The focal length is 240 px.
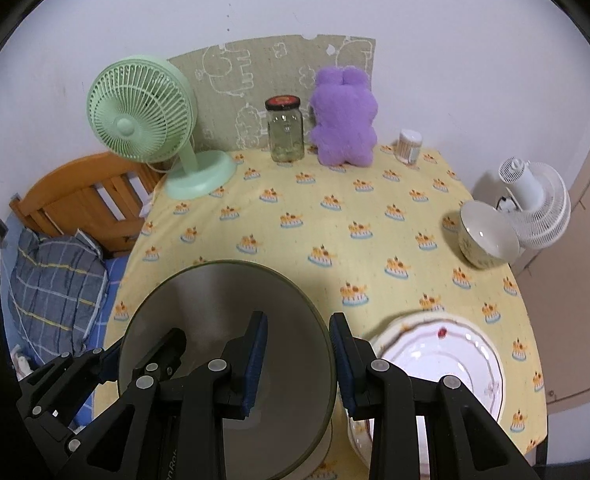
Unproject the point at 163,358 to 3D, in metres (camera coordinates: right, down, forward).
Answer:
(-0.074, 0.065, 0.109)

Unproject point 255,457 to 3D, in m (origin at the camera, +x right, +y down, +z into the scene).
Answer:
(-0.021, 0.109, 0.084)

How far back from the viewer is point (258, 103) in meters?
0.49

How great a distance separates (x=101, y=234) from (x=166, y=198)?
570mm

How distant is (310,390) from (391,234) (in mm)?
326

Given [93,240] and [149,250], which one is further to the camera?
[93,240]

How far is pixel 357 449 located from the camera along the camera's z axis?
0.16 metres

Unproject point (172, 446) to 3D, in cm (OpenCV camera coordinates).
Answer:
(-4.4, 7.1, 5.3)

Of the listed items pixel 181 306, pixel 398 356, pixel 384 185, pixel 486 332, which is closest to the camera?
pixel 181 306

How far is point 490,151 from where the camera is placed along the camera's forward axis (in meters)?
0.54

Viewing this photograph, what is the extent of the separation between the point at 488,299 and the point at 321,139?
16.86 inches

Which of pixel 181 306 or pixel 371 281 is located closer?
pixel 181 306

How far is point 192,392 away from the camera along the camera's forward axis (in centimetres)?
5.9

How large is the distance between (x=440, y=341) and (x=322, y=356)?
0.682ft

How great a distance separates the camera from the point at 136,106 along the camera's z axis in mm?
259

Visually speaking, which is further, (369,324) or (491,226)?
(491,226)

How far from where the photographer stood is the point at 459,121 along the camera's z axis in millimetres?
487

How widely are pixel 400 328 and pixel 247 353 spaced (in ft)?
0.70

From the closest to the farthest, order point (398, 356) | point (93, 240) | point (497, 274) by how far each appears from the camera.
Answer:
1. point (398, 356)
2. point (497, 274)
3. point (93, 240)

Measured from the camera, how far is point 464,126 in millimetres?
495

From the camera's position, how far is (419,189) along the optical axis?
0.45 meters

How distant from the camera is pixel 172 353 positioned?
116 mm

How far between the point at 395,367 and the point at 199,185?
48.5cm
